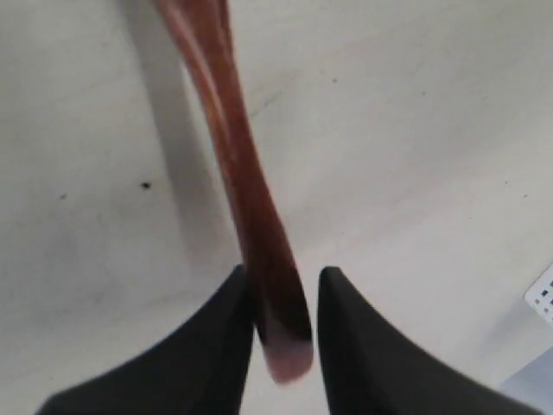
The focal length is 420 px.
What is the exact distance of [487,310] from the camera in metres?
0.315

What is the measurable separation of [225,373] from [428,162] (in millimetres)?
107

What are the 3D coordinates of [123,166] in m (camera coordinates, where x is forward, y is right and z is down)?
(0.087, -0.031, -0.005)

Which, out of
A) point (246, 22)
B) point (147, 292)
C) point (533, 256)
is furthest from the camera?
point (533, 256)

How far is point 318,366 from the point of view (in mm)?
207

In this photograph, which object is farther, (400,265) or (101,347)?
(400,265)

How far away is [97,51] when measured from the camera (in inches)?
2.85

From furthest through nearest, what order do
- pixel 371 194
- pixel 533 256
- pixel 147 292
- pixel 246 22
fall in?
pixel 533 256 > pixel 371 194 > pixel 147 292 > pixel 246 22

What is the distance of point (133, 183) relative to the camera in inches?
3.59

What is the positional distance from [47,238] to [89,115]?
2.9 centimetres

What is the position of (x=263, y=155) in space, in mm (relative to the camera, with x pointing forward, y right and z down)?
(106, -3, -9)

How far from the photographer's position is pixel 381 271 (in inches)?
7.09

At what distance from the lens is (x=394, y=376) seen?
6.6cm

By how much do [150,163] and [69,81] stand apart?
0.077 ft

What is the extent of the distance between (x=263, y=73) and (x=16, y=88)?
4.6cm

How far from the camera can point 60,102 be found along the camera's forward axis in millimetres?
74

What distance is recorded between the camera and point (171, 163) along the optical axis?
93 mm

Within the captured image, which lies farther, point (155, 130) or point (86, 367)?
point (86, 367)

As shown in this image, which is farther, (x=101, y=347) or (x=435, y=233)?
(x=435, y=233)

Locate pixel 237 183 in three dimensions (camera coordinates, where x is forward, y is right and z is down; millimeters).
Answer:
(95, -9, -2)

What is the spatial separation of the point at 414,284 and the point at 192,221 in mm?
140

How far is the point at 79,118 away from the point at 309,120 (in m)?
0.054

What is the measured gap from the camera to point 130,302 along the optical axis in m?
0.112
